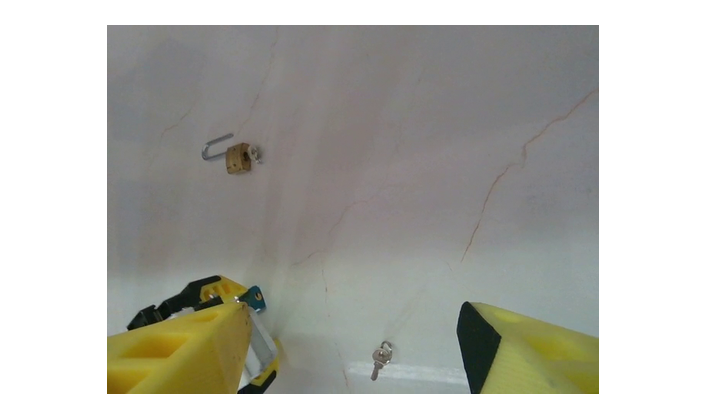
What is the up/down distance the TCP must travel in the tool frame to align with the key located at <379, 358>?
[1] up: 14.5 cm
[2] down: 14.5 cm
2

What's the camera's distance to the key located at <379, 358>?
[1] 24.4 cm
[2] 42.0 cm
1

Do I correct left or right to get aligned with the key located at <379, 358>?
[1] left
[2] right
2

